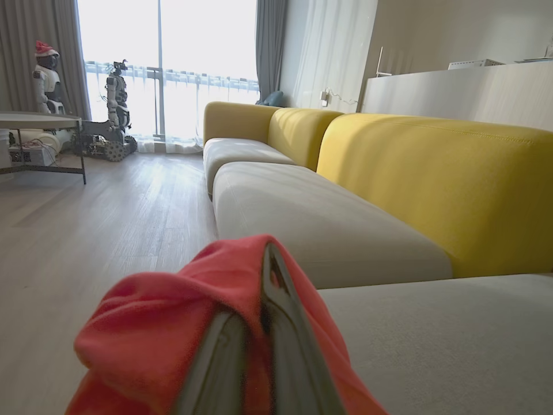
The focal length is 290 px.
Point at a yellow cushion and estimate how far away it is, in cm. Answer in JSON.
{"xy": [486, 183], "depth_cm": 68.7}
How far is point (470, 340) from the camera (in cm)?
39.3
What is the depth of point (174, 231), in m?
1.468
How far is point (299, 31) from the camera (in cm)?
305.3
